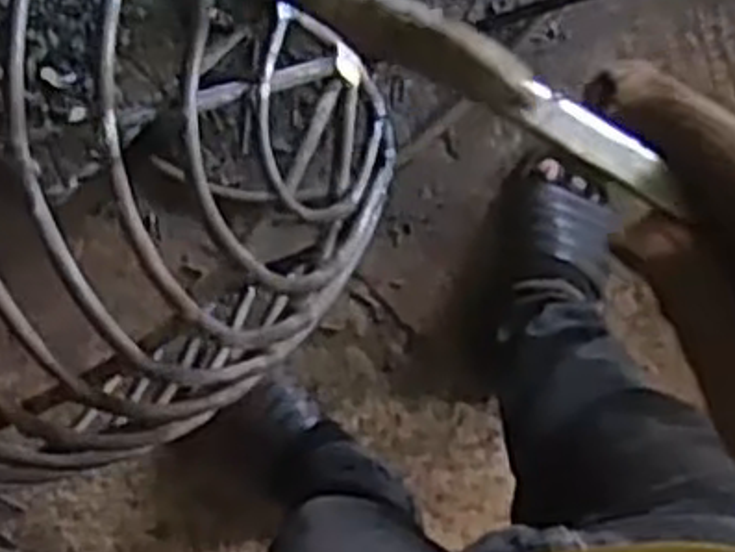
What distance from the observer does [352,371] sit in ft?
4.124

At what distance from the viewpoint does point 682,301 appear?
0.312m

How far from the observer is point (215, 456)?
122.9 cm

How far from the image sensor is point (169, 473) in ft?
4.056

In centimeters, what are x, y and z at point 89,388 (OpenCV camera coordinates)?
(-7.7, 3.1, 32.9)

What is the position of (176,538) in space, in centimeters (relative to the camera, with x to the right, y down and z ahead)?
(-19.9, 26.7, 124.7)

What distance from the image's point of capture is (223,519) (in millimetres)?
1246

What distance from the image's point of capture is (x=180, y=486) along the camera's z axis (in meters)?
1.236

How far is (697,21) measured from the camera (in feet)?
4.181

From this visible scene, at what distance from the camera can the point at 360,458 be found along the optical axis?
117.1 cm

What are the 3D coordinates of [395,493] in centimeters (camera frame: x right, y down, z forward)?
(1.8, 19.5, 113.8)

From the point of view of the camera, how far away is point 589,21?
1253 millimetres
